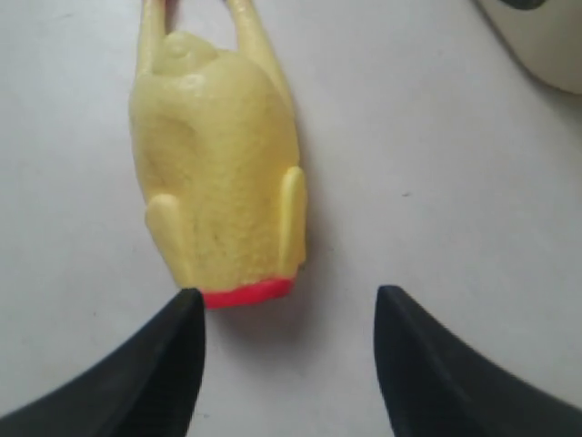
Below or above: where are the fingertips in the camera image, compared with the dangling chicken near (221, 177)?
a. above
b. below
b
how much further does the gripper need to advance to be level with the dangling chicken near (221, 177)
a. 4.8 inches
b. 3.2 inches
b
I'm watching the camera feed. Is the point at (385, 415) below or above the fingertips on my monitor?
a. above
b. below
b
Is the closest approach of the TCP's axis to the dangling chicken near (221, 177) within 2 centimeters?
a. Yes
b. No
b
